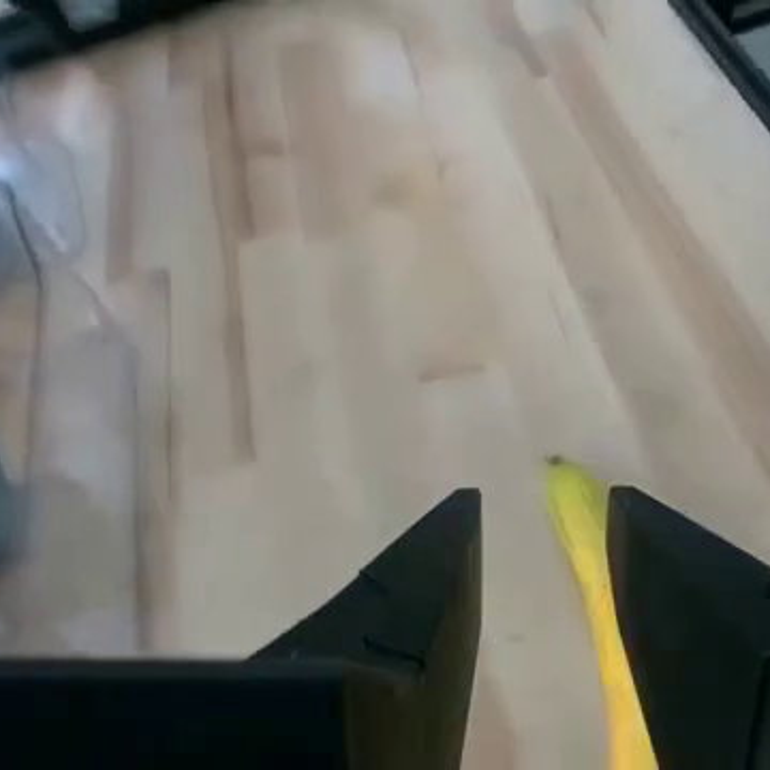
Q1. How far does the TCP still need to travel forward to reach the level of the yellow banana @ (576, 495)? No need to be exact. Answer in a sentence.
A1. The axial distance from the jaws to the yellow banana @ (576, 495) is 15 cm.

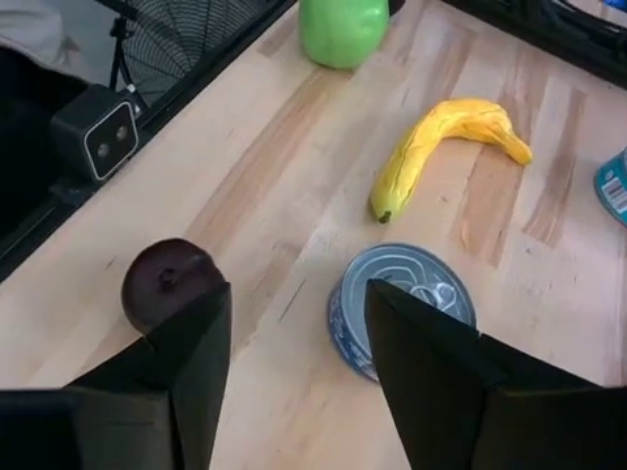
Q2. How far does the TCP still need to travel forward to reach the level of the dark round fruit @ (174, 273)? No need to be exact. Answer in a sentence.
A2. The axial distance from the jaws to the dark round fruit @ (174, 273) is 10 cm.

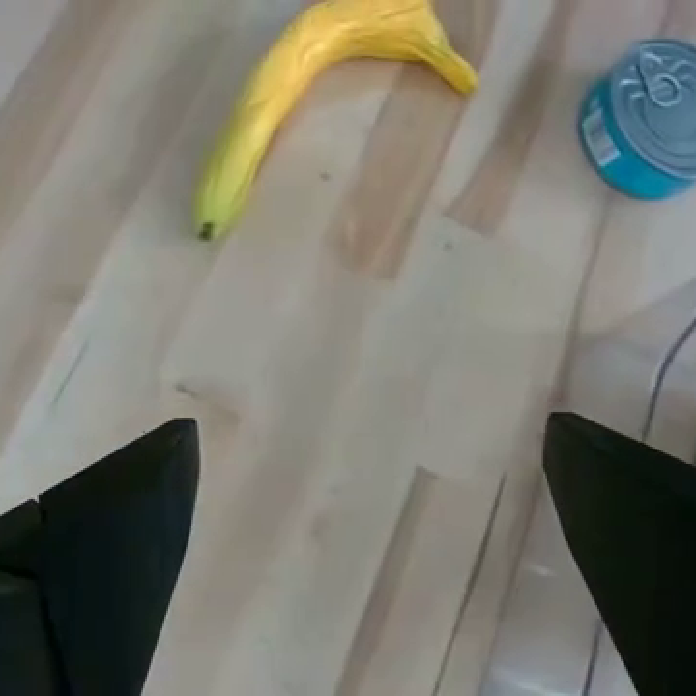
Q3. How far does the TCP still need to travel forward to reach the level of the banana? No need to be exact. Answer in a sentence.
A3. The axial distance from the jaws to the banana is 27 cm.

